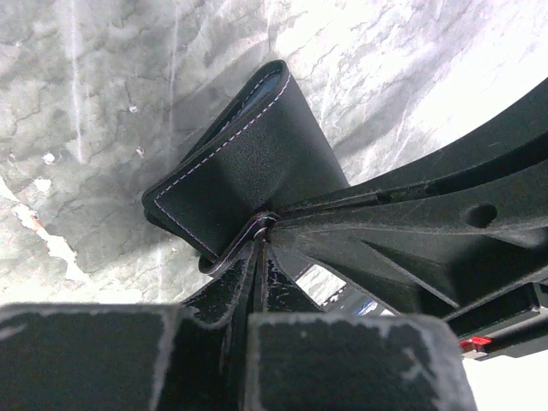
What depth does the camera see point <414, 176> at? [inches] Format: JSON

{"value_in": 4.8}

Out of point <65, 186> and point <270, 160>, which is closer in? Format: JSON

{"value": "point <65, 186>"}

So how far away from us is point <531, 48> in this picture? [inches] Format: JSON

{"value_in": 11.1}

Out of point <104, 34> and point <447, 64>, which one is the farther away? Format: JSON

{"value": "point <447, 64>"}

